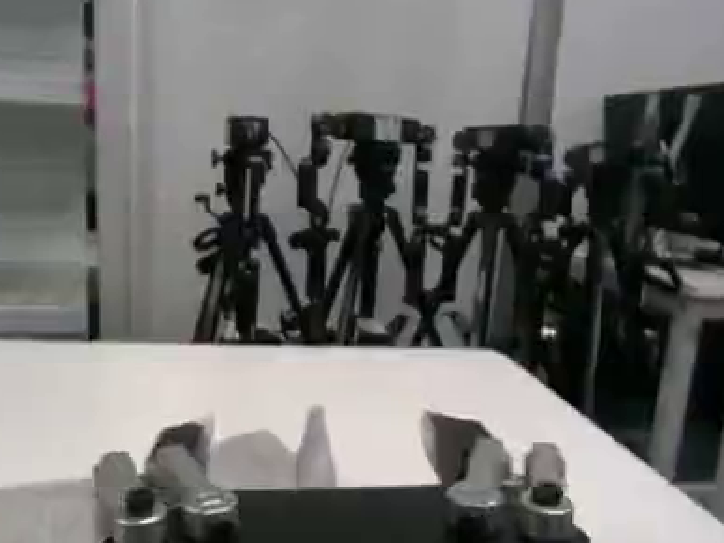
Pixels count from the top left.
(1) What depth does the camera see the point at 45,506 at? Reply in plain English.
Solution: In camera coordinates, the point at 45,506 has a depth of 0.32 m.
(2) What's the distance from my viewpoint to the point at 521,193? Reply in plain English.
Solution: In camera coordinates, the point at 521,193 has a depth of 1.34 m.
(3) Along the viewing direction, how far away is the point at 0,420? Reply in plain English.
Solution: The depth of the point at 0,420 is 0.43 m.
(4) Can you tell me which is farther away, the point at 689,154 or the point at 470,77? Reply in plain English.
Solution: Given the point at 689,154 and the point at 470,77, the farther one from the lens is the point at 470,77.
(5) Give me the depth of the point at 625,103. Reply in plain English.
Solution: The picture puts the point at 625,103 at a depth of 1.77 m.
